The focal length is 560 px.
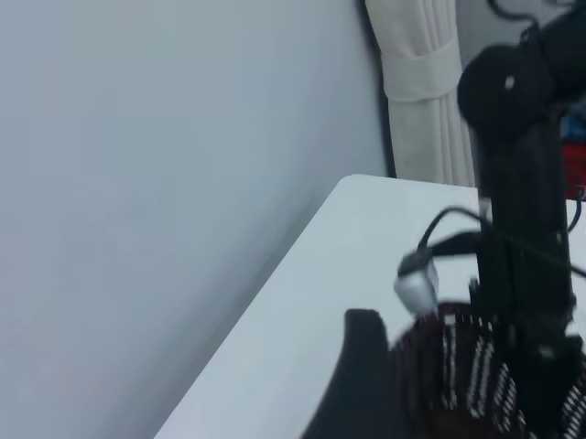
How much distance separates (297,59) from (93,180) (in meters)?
0.45

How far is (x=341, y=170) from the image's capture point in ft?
3.86

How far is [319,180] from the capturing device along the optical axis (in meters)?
1.11

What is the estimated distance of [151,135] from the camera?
0.72 meters

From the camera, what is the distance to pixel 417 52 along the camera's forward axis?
115.0 cm

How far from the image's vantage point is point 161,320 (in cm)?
80.5

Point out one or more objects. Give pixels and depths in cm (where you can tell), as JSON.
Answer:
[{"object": "black basket", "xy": [458, 375]}, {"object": "cream curtain", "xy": [421, 82], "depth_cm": 118.7}, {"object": "wall", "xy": [166, 183], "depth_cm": 76.1}]

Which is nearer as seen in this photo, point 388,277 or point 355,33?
point 388,277

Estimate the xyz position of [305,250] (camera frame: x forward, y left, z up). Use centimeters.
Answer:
(86.8, -1.0, -3.6)

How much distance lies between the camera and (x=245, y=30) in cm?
84.3

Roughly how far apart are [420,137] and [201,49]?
2.165 feet

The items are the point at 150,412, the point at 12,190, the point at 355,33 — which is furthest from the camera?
the point at 355,33

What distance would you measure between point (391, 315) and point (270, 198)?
33.5 cm

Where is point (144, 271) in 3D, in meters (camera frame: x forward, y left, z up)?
(0.758, 0.208, -0.060)

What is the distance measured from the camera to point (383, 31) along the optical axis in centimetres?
115.2

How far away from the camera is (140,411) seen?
79.9 cm

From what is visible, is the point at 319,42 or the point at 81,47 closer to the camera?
the point at 81,47

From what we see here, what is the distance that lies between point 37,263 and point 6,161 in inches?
4.70
